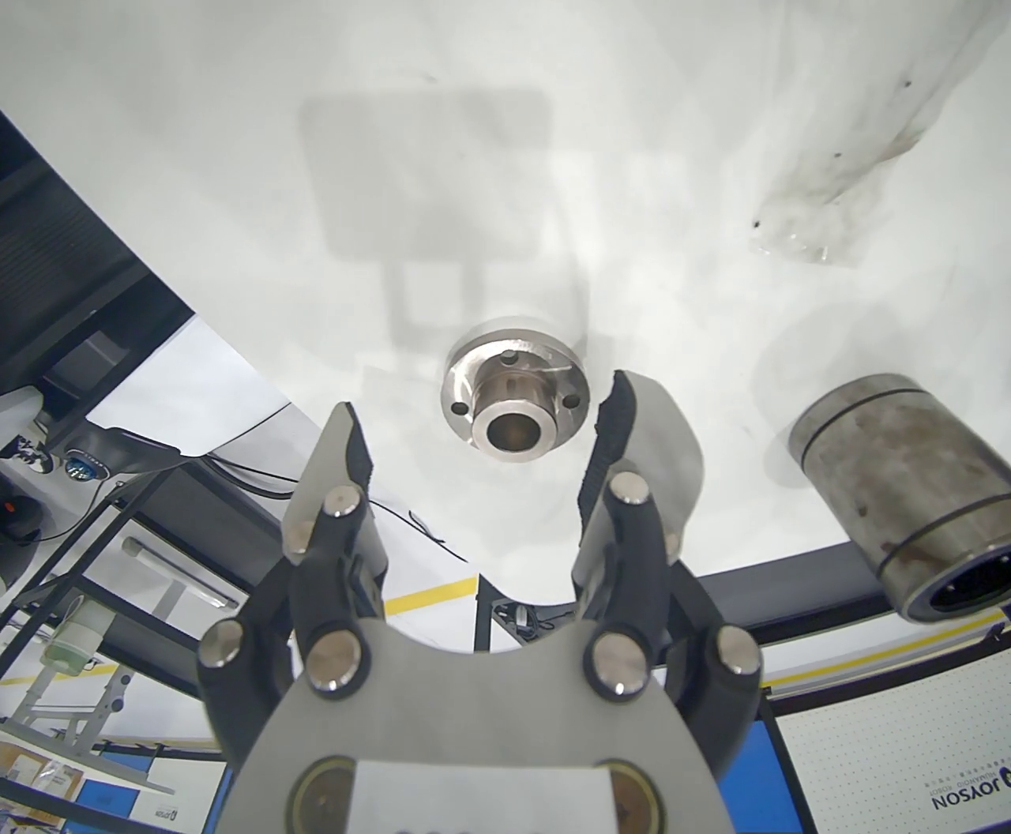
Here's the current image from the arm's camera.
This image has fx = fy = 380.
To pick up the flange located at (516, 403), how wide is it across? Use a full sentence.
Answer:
To grasp the flange located at (516, 403), the gripper must open about 5.4 centimeters.
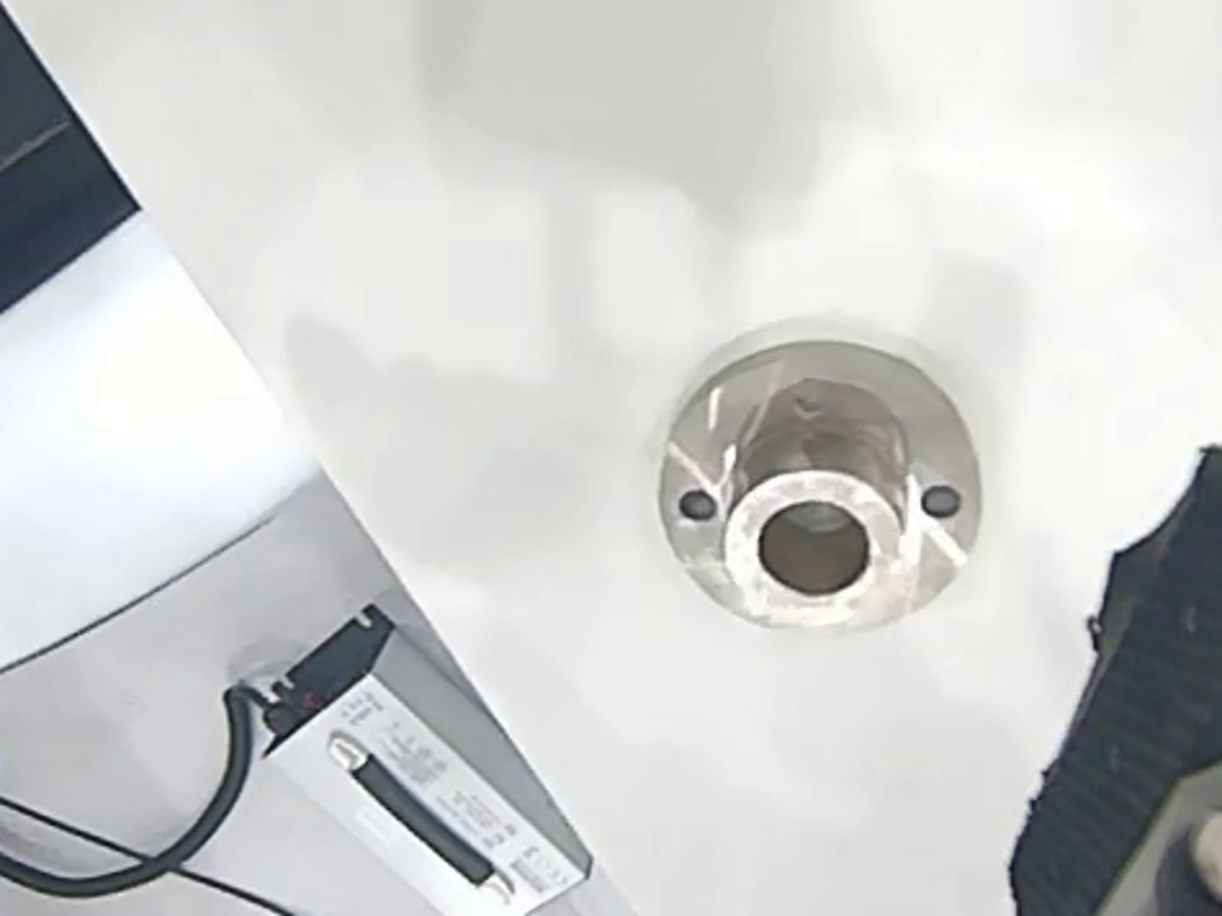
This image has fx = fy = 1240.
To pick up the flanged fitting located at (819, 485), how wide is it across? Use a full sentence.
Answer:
To grasp the flanged fitting located at (819, 485), the gripper must open about 5.7 centimeters.
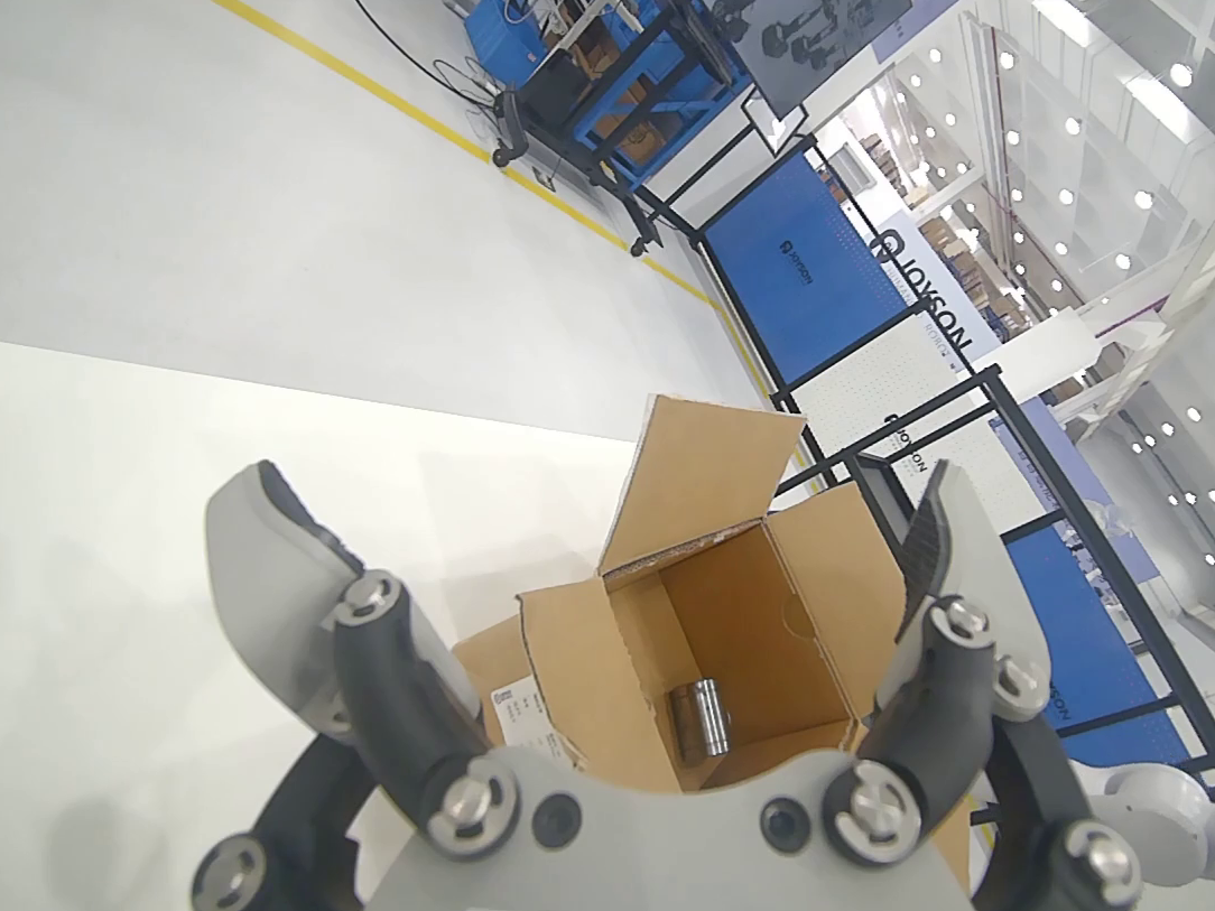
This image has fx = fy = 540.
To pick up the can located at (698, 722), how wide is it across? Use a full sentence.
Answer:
To grasp the can located at (698, 722), the gripper must open about 6.0 centimeters.
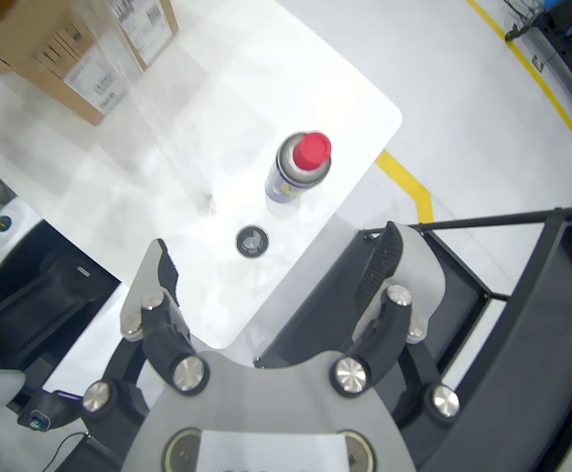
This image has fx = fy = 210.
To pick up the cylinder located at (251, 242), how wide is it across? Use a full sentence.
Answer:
To grasp the cylinder located at (251, 242), the gripper must open about 5.5 centimeters.
